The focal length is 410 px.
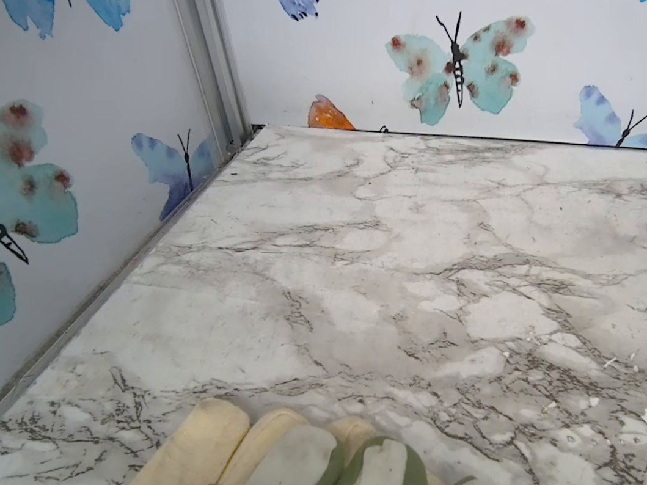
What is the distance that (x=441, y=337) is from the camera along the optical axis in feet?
0.806

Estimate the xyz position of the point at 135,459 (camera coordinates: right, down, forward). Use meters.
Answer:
(-0.089, 0.101, 0.218)

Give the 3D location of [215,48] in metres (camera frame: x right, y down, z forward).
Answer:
(-0.109, -0.196, 0.504)

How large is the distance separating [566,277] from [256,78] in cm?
40.3

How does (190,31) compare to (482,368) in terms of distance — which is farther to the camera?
(190,31)

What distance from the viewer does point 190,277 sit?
0.323 metres

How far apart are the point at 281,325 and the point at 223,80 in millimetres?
346

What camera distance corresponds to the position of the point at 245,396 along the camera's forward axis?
23.7 centimetres

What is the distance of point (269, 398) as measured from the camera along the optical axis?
9.20 inches

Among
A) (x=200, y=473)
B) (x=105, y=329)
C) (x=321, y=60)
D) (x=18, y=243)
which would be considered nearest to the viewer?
(x=200, y=473)

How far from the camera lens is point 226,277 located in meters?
0.317

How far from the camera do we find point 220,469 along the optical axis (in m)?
0.181

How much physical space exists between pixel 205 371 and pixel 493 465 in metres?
0.168

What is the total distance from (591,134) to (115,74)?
48.3 centimetres

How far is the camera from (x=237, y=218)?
0.375 meters

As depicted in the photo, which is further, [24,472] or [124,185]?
[124,185]

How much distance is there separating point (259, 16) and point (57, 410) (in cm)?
38.9

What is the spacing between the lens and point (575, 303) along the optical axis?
0.815 feet

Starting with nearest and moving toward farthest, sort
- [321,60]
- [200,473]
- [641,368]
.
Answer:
[200,473] → [641,368] → [321,60]

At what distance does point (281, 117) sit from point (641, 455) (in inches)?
19.02

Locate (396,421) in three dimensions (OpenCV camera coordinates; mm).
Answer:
(39, 90, 209)

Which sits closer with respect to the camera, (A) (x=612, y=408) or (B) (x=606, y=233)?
(A) (x=612, y=408)

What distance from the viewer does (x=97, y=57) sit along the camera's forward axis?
0.410 m
